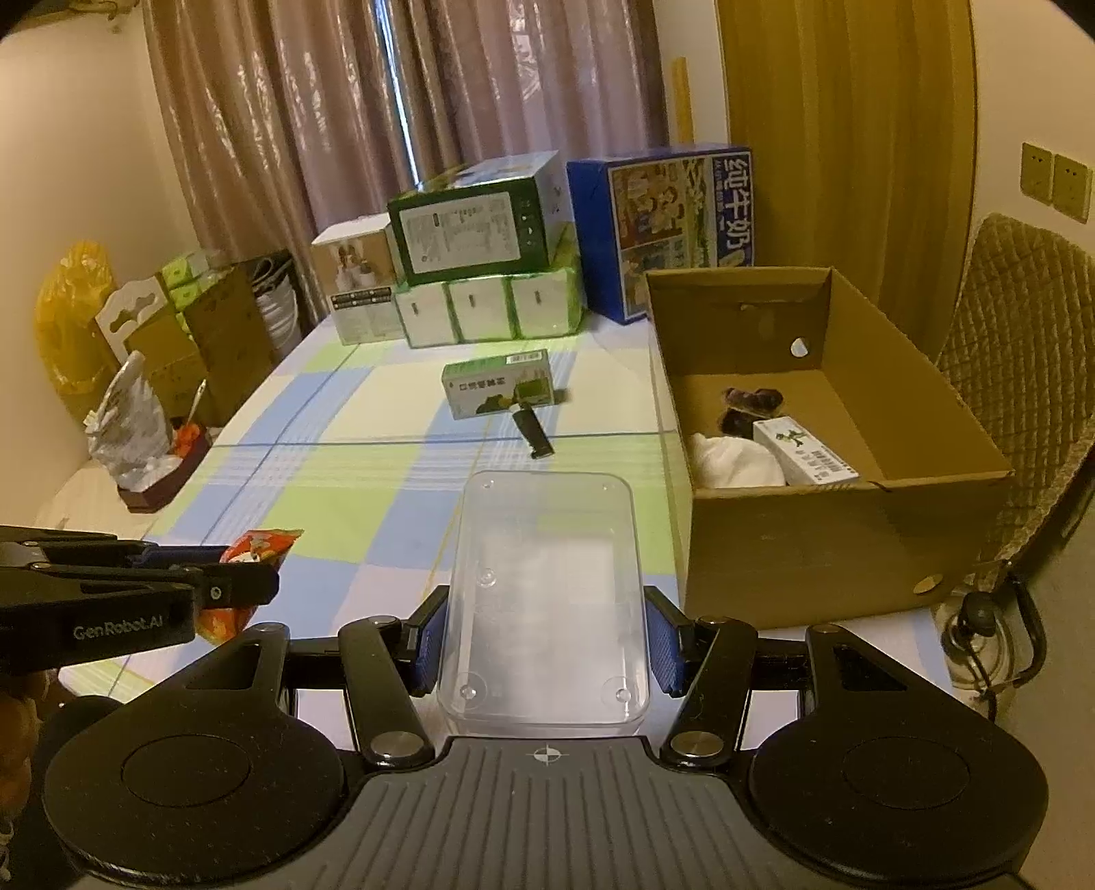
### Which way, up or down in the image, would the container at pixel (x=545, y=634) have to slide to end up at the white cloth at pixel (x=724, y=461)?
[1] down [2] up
[2] up

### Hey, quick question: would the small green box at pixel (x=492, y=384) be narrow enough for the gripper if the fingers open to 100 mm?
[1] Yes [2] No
[1] Yes

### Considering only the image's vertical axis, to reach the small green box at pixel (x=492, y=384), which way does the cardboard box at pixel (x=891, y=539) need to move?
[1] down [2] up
[2] up

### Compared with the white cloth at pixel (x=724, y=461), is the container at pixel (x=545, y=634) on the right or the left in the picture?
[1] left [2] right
[1] left

